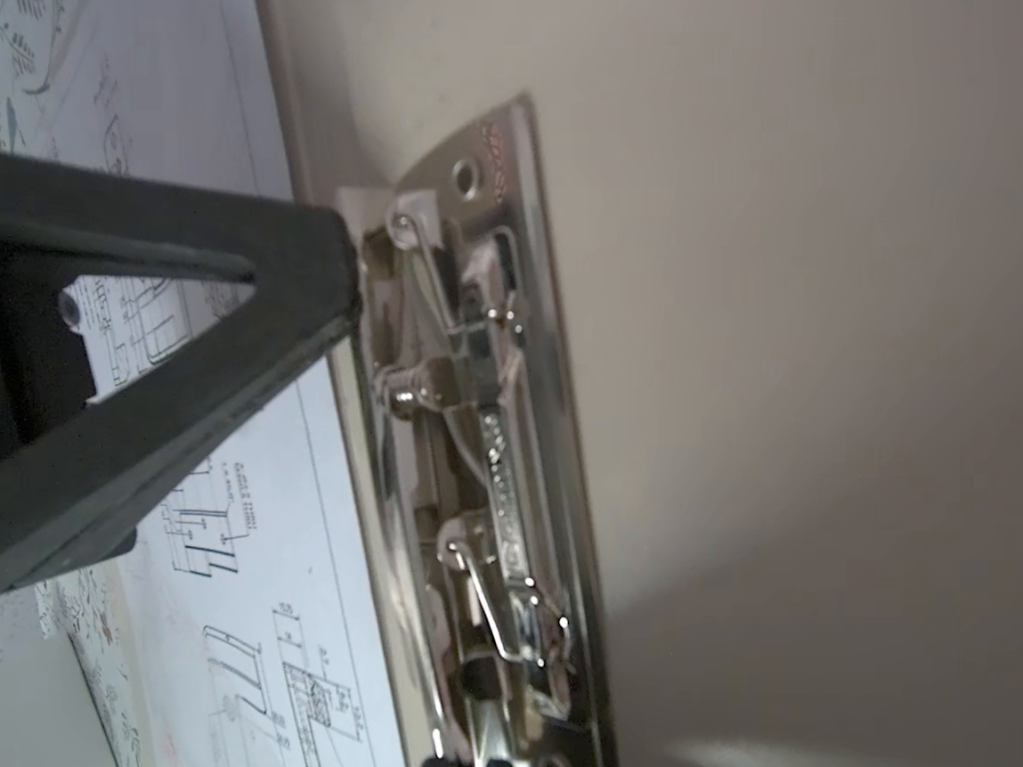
Q: Which one is more in the foreground, the drawing sheet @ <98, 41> or the metal clip?
A: The metal clip
Q: What length does the metal clip have?
A: Approximately 9.1 centimeters
Q: How long would a straight line from the drawing sheet @ <98, 41> to the metal clip @ <460, 353> be?
A: Approximately 19.2 centimeters
